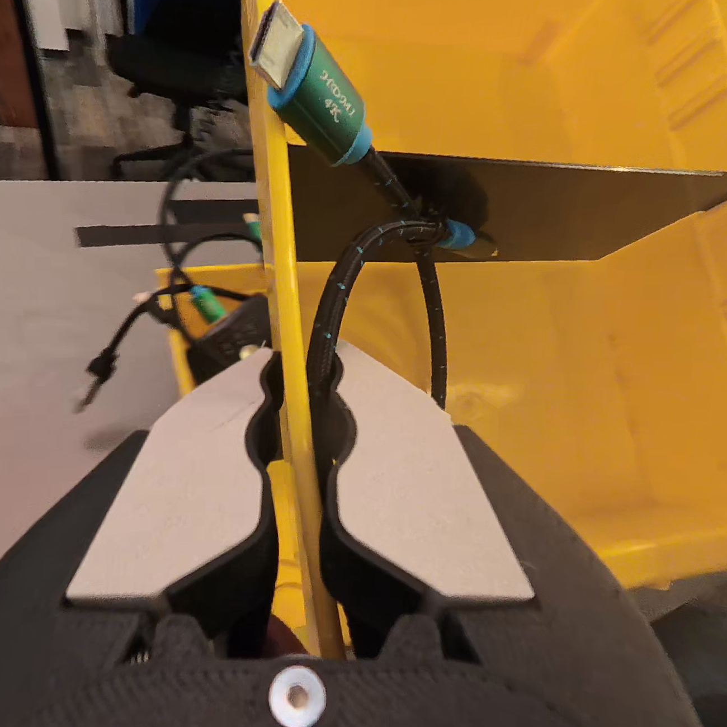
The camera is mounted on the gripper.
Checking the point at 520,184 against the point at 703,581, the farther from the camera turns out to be the point at 703,581.
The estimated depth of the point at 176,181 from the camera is 631 millimeters.
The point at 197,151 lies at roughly 1995 millimeters from the camera.
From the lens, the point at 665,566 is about 182 millimeters away.
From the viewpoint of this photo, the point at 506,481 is 84 millimeters away.
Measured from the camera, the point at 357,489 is 79 millimeters away.
